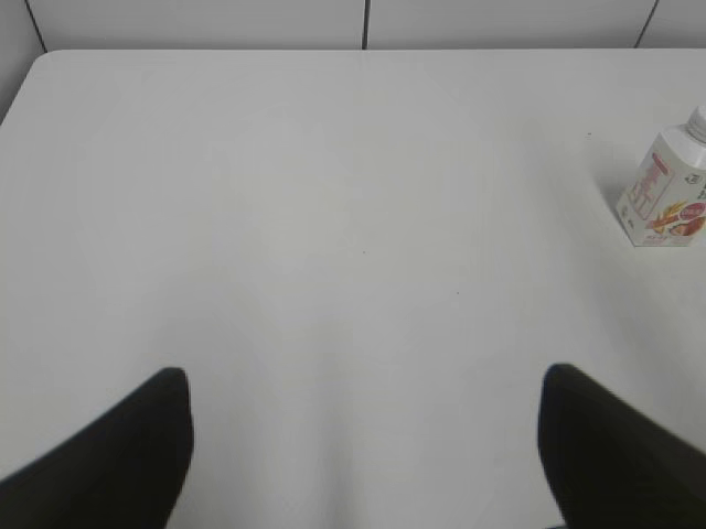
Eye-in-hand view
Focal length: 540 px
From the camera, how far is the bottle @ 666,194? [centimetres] 39.2 centimetres.
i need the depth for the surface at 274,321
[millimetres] 382 millimetres.
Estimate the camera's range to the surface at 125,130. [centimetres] 52.4 centimetres.
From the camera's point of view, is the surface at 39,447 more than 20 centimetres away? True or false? True.
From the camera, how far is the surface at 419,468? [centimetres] 31.6 centimetres.
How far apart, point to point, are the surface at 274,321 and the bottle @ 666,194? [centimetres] 29.4 centimetres.
